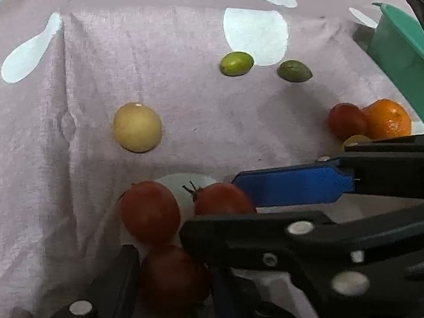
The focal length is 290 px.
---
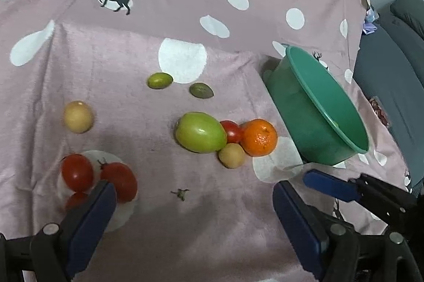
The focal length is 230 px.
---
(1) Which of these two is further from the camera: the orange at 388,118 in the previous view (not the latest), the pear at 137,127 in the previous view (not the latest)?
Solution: orange
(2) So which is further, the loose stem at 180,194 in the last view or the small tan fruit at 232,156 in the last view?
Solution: small tan fruit
